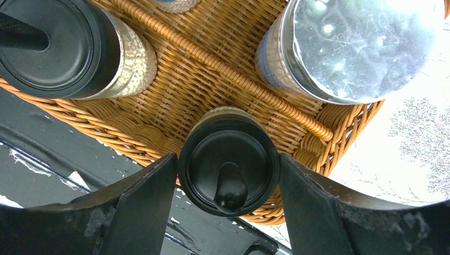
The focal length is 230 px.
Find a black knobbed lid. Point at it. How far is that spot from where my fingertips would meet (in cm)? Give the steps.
Where the fingertips would meet: pixel (225, 158), depth ≈ 14.9 cm
Black knobbed lid: pixel (228, 164), depth ≈ 12.6 cm
Ahead = object depth − fingertip depth = 12.6 − 14.9 = -2.3 cm
Right of the fingertips ≈ 0.2 cm
Down from the fingertips ≈ 0.1 cm
Distance = √(ahead² + right² + down²) = √((-2.3)² + 0.2² + 0.1²) = 2.3 cm
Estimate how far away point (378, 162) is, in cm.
26.7
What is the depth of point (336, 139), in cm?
19.6
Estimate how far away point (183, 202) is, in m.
0.27
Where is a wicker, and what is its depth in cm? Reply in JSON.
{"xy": [205, 40], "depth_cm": 22.8}
